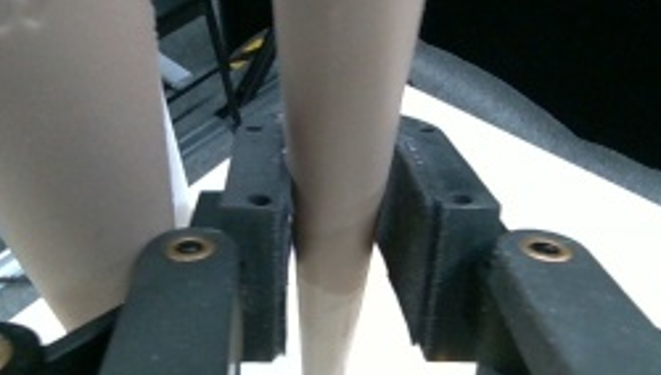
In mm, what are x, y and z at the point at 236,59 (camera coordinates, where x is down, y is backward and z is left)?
(-350, -1535, 257)

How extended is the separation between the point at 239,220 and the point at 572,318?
44 mm

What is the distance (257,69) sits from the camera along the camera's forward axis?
1.460 metres

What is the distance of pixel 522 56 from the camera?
4.490ft

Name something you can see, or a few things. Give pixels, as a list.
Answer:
- tan spatula [345, 96]

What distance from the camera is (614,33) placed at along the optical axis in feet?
3.871

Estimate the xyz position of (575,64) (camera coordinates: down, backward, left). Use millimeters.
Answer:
(-271, -1278, -534)

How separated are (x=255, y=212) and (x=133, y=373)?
0.031 m

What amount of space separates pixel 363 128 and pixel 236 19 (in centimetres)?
144.8

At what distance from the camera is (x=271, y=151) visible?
9.9cm

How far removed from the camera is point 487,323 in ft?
0.265

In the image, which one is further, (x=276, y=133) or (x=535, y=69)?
(x=535, y=69)

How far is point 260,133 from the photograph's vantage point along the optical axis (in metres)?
0.107

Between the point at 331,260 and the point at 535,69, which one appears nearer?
the point at 331,260

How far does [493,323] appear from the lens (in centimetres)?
7.9

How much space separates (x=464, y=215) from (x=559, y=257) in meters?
0.013

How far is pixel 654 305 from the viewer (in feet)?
1.494
